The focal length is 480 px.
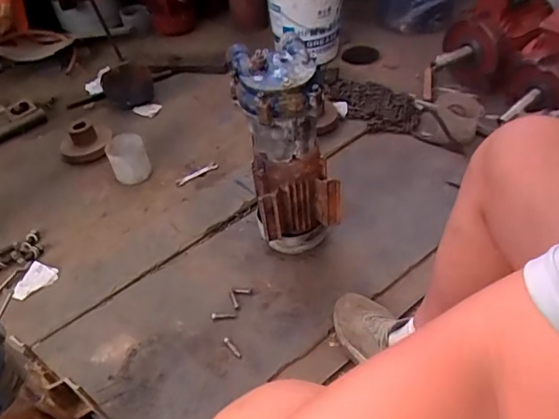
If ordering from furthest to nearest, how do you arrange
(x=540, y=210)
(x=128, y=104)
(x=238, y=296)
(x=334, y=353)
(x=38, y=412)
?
1. (x=128, y=104)
2. (x=238, y=296)
3. (x=334, y=353)
4. (x=38, y=412)
5. (x=540, y=210)

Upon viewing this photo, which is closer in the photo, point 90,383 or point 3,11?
point 90,383

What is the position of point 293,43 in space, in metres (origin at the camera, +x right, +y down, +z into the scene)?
(0.030, -0.351, 1.012)

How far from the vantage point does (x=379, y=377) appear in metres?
0.277

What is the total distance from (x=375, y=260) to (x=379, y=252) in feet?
0.077

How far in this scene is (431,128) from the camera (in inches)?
61.51

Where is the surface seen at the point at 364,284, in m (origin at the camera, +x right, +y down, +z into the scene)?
(0.214, 0.188, 1.197)

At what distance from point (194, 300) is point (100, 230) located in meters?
0.415

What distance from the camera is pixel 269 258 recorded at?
122.0 centimetres

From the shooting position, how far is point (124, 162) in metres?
1.434

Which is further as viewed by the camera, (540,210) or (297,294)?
(297,294)

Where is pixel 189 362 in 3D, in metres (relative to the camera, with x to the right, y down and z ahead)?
(-0.189, 0.322, 1.004)

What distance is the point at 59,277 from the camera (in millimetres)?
1217

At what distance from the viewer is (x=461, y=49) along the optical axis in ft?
5.311

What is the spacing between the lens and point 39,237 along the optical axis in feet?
4.365

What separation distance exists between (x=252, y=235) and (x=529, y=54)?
953mm

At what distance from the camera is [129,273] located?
48.06 inches

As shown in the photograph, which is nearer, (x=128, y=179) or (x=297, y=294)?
(x=297, y=294)

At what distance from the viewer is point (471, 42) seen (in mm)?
1606

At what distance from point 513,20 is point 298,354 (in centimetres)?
114.3

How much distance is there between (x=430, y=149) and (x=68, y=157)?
1177mm

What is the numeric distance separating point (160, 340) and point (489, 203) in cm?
76.4

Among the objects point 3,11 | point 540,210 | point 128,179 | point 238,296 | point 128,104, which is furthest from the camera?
point 3,11
